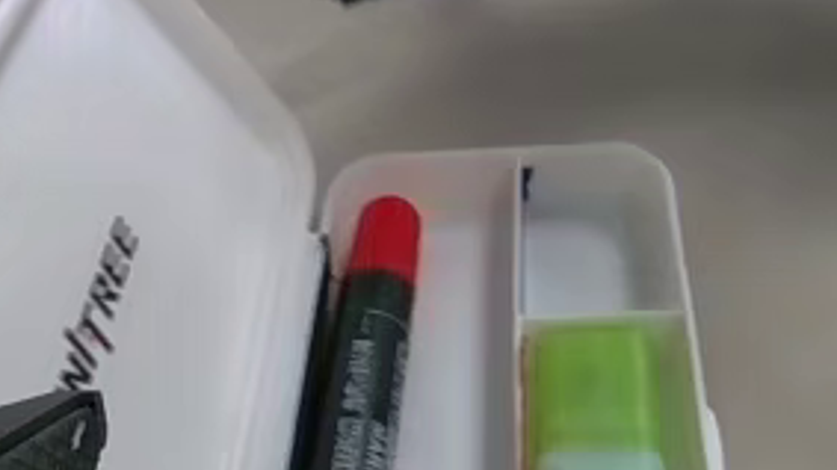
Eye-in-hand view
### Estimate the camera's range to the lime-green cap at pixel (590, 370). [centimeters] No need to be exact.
It's about 24 centimeters away.

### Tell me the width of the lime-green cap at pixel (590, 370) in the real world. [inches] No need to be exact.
The lime-green cap at pixel (590, 370): about 1 inch.

